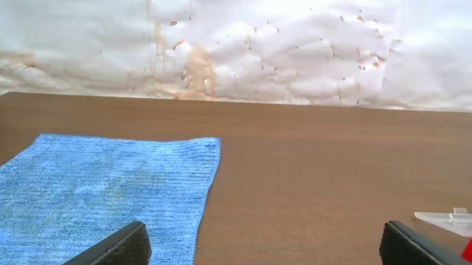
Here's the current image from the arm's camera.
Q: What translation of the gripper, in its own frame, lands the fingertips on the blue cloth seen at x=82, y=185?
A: left by 24.0 centimeters; down by 14.5 centimeters; forward by 20.6 centimeters
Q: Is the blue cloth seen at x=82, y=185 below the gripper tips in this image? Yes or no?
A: no
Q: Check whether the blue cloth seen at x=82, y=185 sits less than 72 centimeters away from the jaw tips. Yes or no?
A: yes
